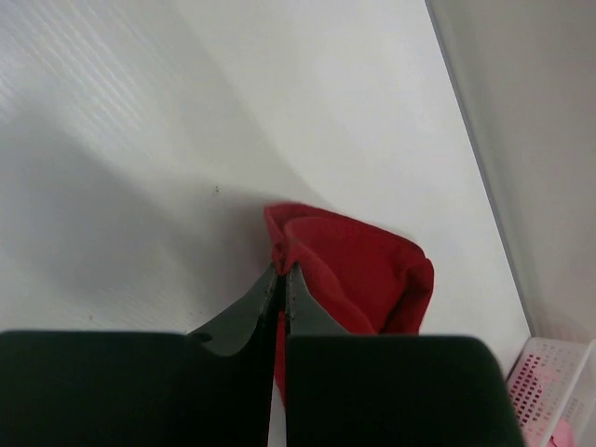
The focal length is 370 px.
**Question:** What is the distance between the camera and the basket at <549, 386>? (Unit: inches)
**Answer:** Approximately 26.0 in.

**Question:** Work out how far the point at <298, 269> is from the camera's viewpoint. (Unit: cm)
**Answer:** Roughly 13.5 cm.

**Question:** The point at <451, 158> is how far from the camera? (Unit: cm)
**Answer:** The camera is 43.8 cm from the point at <451, 158>.

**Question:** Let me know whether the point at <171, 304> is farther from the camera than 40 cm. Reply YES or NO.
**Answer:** NO

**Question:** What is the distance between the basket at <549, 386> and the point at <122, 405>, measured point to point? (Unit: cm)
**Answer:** Looks like 83.5 cm.

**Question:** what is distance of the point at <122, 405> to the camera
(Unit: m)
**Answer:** Approximately 0.030 m.

